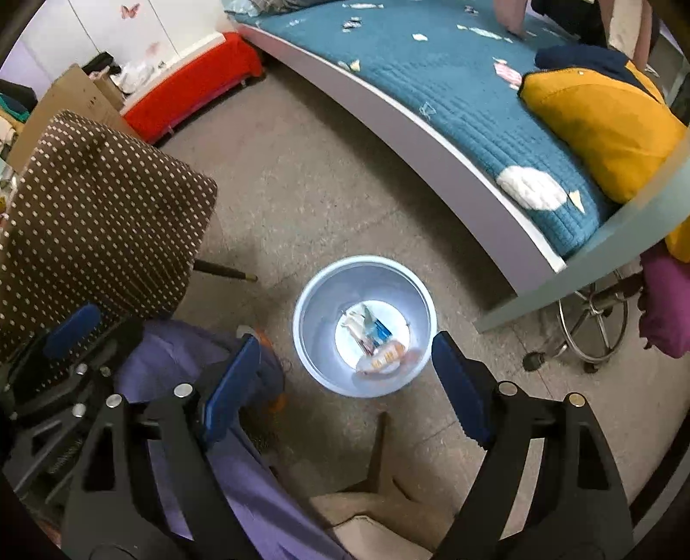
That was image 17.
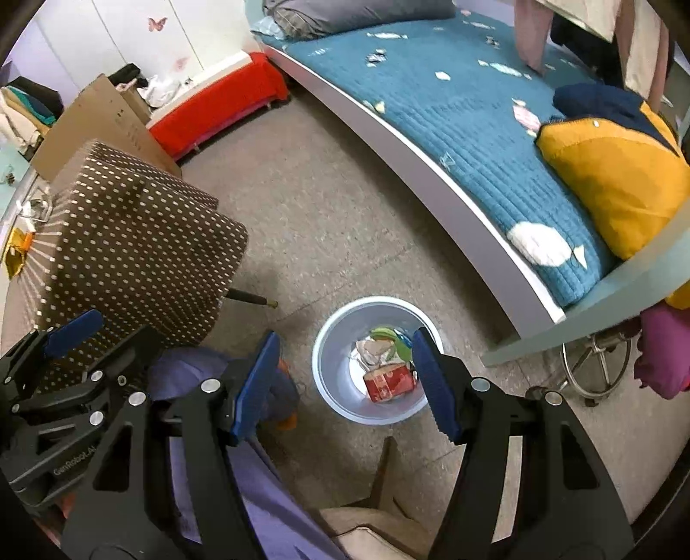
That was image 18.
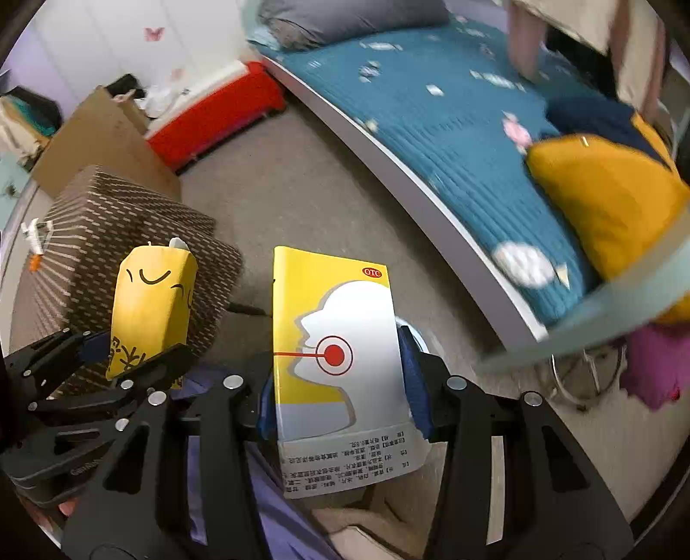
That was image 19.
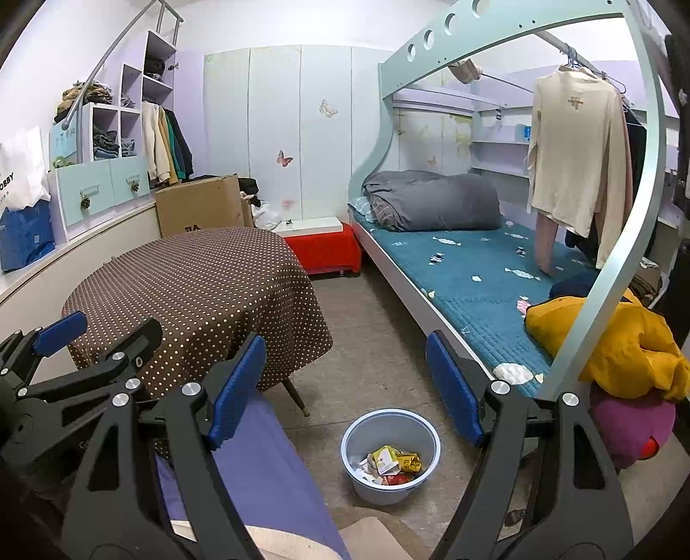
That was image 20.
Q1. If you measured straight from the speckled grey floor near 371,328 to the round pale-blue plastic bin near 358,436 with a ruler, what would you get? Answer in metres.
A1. 0.796 metres

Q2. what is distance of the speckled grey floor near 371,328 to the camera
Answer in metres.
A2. 1.417 metres

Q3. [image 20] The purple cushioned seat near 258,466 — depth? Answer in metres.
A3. 0.299 metres

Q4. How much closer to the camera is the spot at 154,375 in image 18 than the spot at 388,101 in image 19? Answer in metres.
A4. 0.284 metres

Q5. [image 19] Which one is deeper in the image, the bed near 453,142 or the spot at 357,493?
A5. the spot at 357,493

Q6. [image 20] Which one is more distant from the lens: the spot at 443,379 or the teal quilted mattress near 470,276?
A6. the teal quilted mattress near 470,276

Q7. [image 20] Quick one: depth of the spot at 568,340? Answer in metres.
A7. 0.313 metres

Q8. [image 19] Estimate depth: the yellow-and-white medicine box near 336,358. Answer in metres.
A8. 0.094 metres

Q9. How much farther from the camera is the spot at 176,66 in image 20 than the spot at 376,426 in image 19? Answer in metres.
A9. 1.110 metres

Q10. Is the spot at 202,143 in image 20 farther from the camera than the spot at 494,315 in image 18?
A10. yes

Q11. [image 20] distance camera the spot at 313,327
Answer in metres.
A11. 0.582 metres

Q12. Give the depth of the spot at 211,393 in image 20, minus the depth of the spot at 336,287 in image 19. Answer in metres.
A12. -0.032 metres

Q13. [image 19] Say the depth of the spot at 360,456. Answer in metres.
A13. 0.084 metres

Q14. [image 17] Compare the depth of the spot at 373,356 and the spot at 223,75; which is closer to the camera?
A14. the spot at 373,356

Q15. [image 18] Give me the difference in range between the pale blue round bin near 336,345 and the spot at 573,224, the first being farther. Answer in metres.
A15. 0.306 metres

